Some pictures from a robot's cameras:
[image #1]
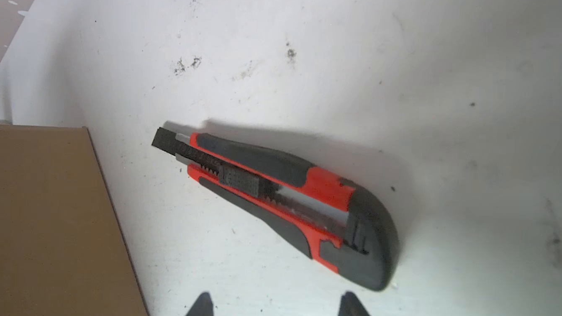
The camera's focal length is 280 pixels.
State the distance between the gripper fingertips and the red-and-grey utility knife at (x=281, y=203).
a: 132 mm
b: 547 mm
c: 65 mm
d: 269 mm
c
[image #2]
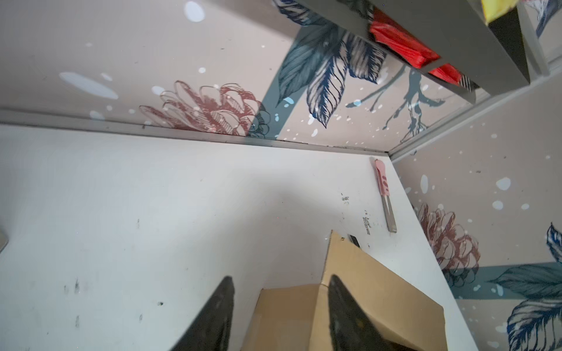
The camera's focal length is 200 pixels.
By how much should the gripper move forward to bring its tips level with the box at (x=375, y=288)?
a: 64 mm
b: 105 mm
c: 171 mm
b
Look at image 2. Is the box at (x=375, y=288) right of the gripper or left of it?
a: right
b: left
a
